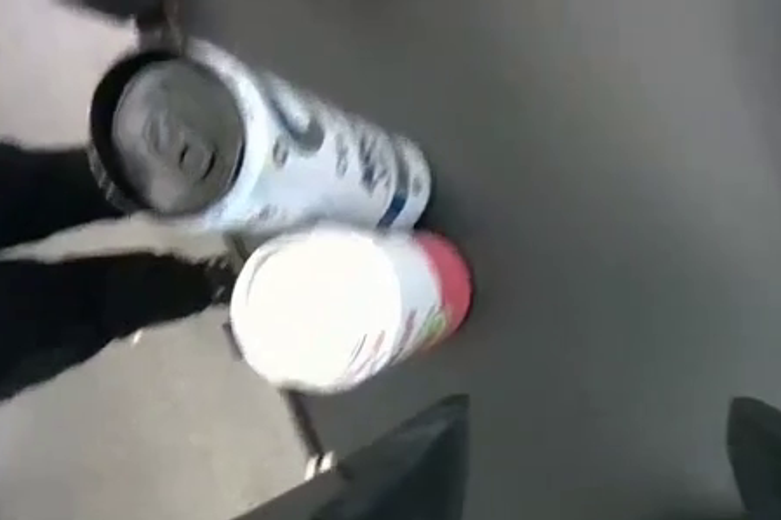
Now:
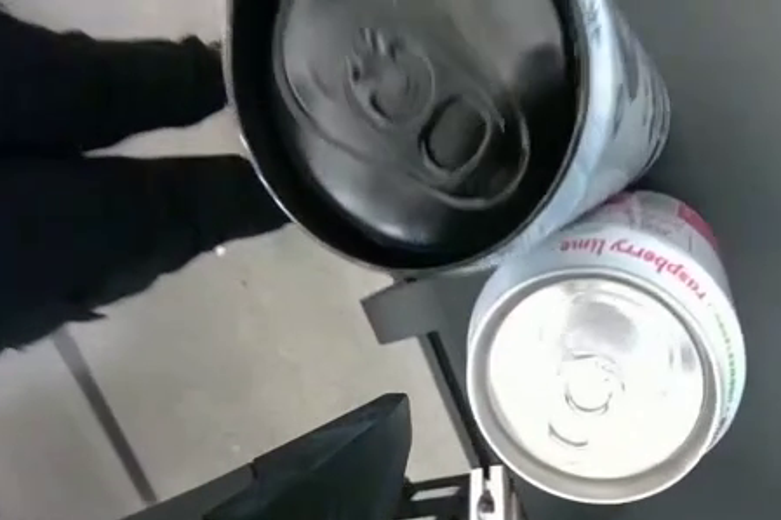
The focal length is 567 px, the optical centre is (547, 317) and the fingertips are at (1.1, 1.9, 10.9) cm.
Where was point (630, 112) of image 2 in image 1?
[310, 158]
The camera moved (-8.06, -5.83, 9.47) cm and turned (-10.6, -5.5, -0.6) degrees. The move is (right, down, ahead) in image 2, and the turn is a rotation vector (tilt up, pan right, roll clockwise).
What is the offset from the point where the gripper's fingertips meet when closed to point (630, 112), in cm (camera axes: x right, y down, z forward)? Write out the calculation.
Same point in image 1: (310, 158)
Lens distortion: small
Corrected for the turn = (310, 158) rotated by (10.6, 5.5, 0.6) degrees = (360, 43)
Parallax in x = 360 - 630 = -270 px
Pixels from centre = 360 - 547 = -187 px
Depth = (focal length * move right - pixels from centre * move ahead) / parallax = (567 * (-8.06) - (-187) * 9.47) / (-270) = (-4570.02 - (-1770.89)) / (-270) = -2799.13 / (-270) = 10.4 cm
Right of the camera = (x - centre x) * depth / focal length = (630 - 547) * 10.4 / 567 = 1.5 cm
Down from the camera = (y - centre y) * depth / focal length = (112 - 317) * 10.4 / 567 = -3.8 cm
Offset = (right, down, depth) - fingertips = (1.5, -3.8, 10.4) - (1.1, 1.9, 10.9) = (0.4, -5.7, -0.5) cm
Is that point where the fingertips would close? no
